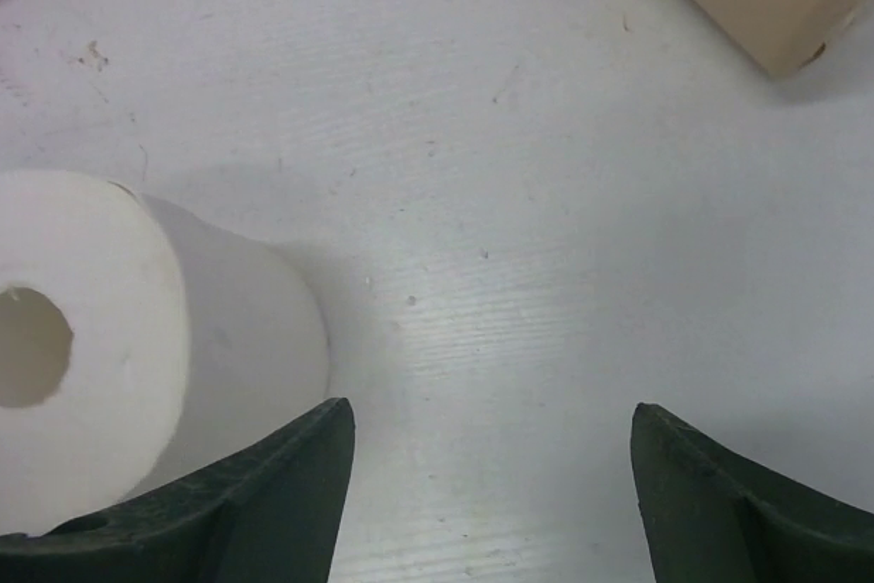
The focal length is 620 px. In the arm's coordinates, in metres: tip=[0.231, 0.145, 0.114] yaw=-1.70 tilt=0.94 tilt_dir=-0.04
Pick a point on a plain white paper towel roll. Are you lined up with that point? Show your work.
Plain white paper towel roll: pixel (118, 345)
Going straight down, the gripper lands at: (527, 399)
Error right in the picture ≈ -0.109 m
Error up in the picture ≈ 0.019 m
Picture right, in the arm's axes = (cos(yaw), sin(yaw)) = (cos(-1.70), sin(-1.70)) = (-0.129, -0.992)
Picture up, in the arm's axes = (-sin(yaw), cos(yaw)) = (0.992, -0.129)
Move = error right × picture right + error up × picture up = -0.109 × (-0.129, -0.992) + 0.019 × (0.992, -0.129) = (0.033, 0.106) m
Goal = tip + move = (0.231, 0.145) + (0.033, 0.106) = (0.264, 0.251) m
Length of the move = √(0.033² + 0.106²) = 0.111 m
Lined up (within 0.02 m)? 0.111 ≥ 0.02, so no
